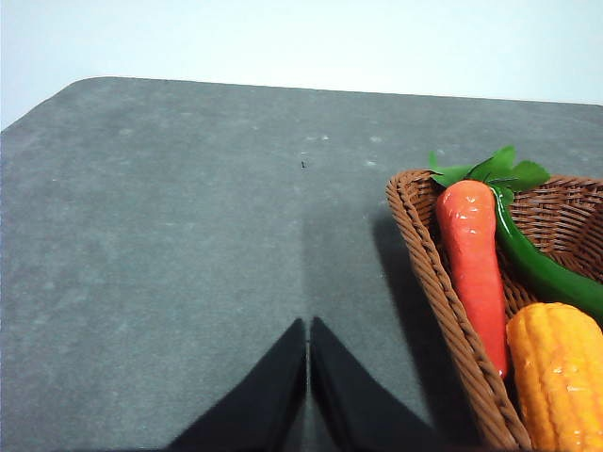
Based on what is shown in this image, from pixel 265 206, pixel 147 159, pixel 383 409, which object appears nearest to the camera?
pixel 383 409

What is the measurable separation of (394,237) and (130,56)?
0.550 metres

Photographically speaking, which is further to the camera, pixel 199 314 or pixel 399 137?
pixel 399 137

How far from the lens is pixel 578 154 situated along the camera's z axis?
563 mm

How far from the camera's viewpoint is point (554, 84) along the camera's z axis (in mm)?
741

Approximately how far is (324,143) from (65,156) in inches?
11.39

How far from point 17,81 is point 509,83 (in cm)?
81.6

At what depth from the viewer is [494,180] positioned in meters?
0.327

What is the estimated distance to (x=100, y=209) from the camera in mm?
378

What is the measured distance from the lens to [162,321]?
0.277m

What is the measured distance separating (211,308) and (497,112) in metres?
0.592

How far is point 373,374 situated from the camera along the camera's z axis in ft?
0.837

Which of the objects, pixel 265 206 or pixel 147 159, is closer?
pixel 265 206

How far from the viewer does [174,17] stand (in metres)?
0.653

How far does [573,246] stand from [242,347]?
0.913ft

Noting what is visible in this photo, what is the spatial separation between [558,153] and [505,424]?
19.63 inches

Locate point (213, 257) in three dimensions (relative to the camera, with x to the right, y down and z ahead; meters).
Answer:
(-0.078, 0.025, 0.335)

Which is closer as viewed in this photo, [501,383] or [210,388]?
[501,383]

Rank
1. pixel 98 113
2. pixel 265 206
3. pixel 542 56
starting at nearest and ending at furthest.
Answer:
pixel 265 206, pixel 98 113, pixel 542 56

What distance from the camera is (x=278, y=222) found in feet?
1.254

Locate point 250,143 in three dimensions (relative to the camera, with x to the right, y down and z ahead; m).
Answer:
(-0.077, -0.100, 0.520)

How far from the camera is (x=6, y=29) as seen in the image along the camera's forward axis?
65.1cm

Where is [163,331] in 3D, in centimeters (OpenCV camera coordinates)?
(-9.4, 6.7, 27.0)
